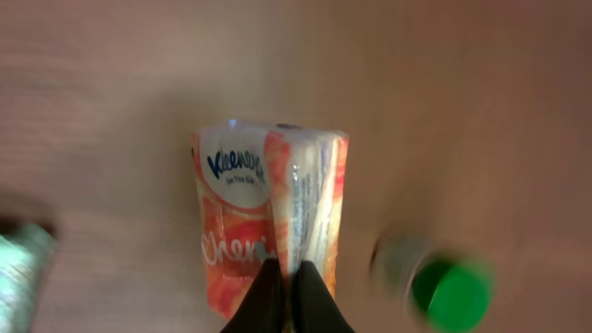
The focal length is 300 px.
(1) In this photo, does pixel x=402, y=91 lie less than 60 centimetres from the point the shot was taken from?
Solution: yes
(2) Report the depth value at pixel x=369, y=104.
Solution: Its depth is about 27.6 centimetres.
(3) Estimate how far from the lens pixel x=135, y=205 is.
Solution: It's roughly 22.8 centimetres from the lens.
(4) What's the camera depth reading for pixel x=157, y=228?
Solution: It's about 23.6 centimetres away.
